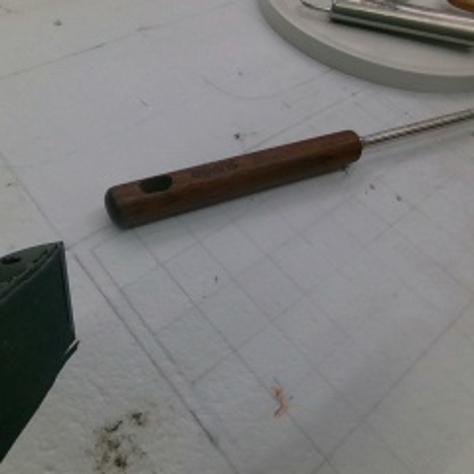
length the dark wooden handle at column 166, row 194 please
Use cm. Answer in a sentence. A ruler laid along the dark wooden handle at column 166, row 194 would read about 12.7cm.
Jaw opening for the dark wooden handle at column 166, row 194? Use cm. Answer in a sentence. The breadth of the dark wooden handle at column 166, row 194 is about 1.7cm.
